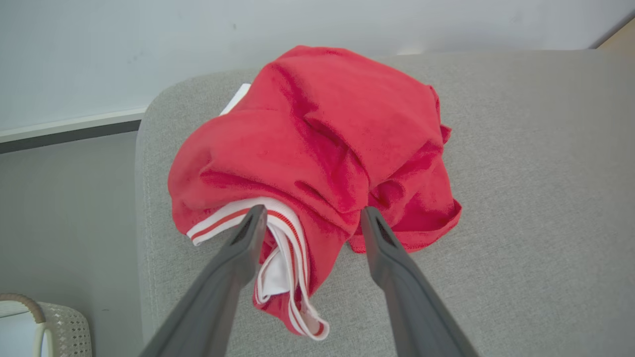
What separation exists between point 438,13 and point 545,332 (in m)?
0.552

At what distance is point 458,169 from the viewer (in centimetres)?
24.2

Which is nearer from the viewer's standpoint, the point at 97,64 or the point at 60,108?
the point at 97,64

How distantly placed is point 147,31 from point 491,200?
0.567 m

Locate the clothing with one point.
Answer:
(317,149)

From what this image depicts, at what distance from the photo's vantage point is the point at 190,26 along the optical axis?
407mm

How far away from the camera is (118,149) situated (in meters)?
0.604

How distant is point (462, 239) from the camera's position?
0.214 metres

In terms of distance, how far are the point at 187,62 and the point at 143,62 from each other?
7.9 centimetres

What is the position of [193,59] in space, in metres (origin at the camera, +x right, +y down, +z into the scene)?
(-0.239, -0.270, 0.464)

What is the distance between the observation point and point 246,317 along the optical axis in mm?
200

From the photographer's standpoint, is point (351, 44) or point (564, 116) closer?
point (564, 116)

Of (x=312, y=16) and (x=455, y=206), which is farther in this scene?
(x=312, y=16)

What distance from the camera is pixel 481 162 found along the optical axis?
9.74 inches

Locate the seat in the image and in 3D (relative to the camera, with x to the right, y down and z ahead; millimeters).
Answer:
[521,198], at (202, 0, 233)

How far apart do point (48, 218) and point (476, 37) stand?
1055 millimetres

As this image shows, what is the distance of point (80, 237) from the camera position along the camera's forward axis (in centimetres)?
51.9

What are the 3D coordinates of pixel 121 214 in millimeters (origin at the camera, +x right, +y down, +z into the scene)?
(-450, 38, 547)

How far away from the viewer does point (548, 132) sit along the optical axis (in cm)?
27.0
